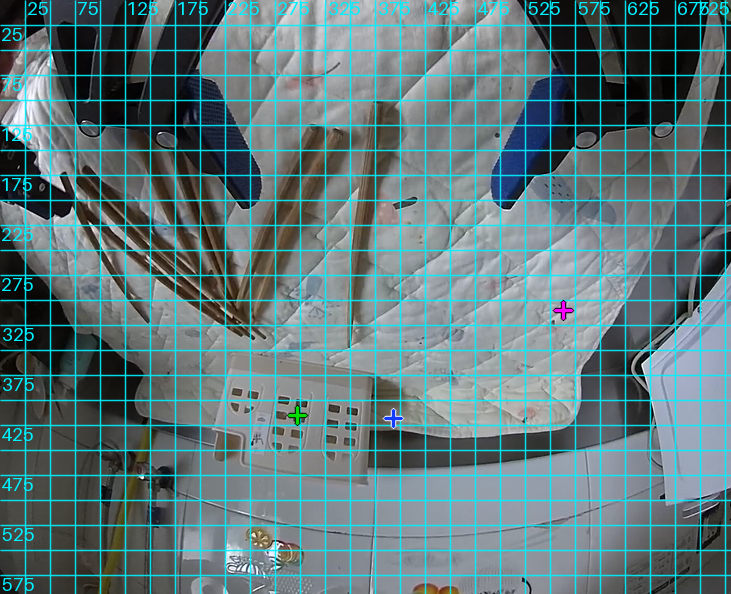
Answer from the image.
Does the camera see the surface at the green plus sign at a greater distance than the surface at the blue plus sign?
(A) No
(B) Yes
A
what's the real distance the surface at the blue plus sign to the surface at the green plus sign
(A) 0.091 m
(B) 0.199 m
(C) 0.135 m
C
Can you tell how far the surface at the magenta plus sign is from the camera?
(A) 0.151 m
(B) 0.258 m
B
